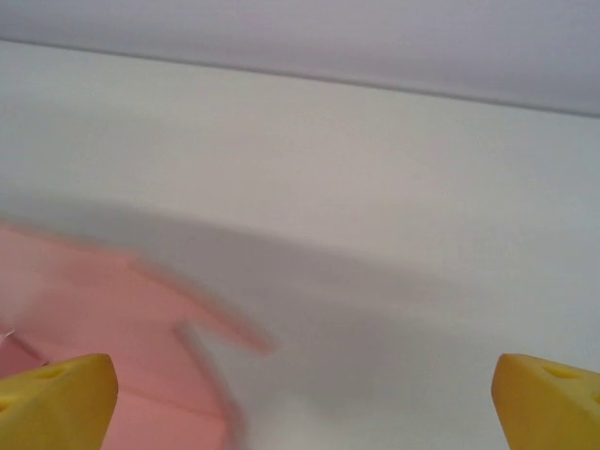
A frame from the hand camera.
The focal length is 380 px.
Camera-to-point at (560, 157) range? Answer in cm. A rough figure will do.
38 centimetres.
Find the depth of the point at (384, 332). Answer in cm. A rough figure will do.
27 centimetres.
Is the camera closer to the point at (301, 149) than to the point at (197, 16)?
Yes.
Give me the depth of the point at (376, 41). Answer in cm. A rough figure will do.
48 centimetres.
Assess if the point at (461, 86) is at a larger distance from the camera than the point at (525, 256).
Yes.
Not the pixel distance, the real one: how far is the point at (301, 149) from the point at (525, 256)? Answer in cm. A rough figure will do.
23 centimetres.
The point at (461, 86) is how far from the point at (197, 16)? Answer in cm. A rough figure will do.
36 centimetres.
